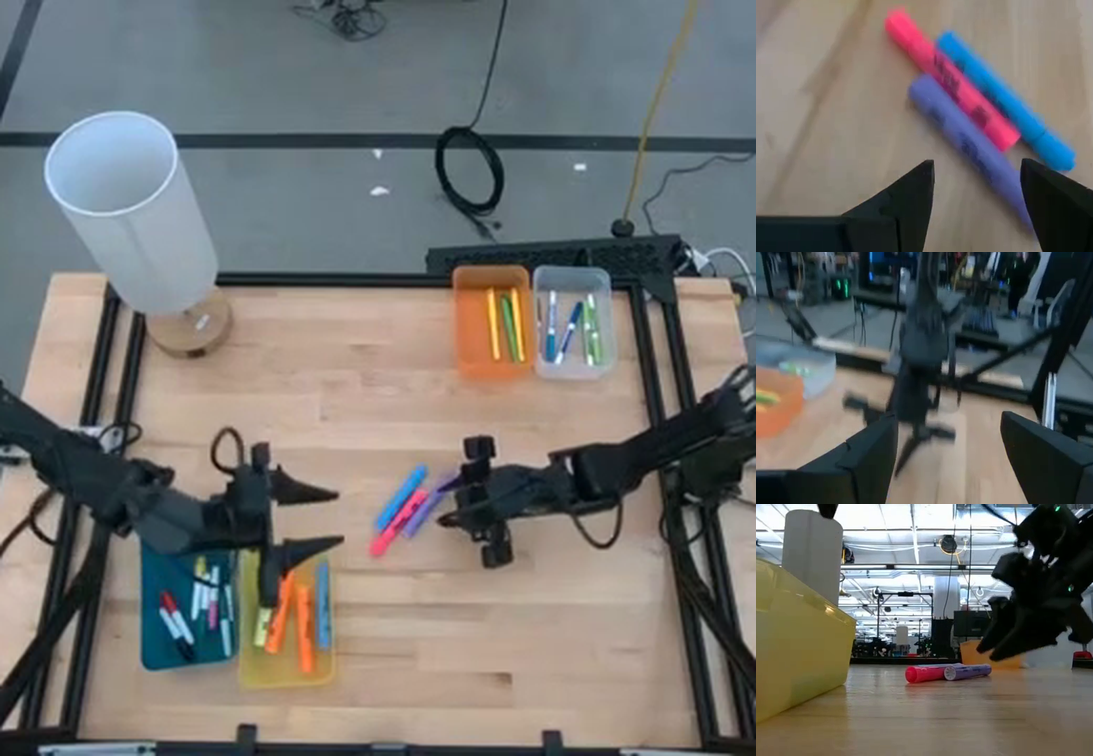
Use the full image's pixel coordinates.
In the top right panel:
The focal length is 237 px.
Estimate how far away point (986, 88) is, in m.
0.153
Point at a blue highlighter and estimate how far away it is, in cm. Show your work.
Position in the image: (1005, 101)
Endpoints: (939, 35), (1071, 169)
Size in the image = √((1071 − 939)² + (169 − 35)²) = 188 px
True size ≈ 12.3 cm
Distance = focal length × true size ÷ size in the image = 237 × 12.3 ÷ 188 = 15.5 cm
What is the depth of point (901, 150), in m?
0.138
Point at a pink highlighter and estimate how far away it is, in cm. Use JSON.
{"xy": [952, 79], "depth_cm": 14.7}
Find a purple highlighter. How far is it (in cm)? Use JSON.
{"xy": [966, 147], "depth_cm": 13.3}
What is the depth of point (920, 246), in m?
0.081
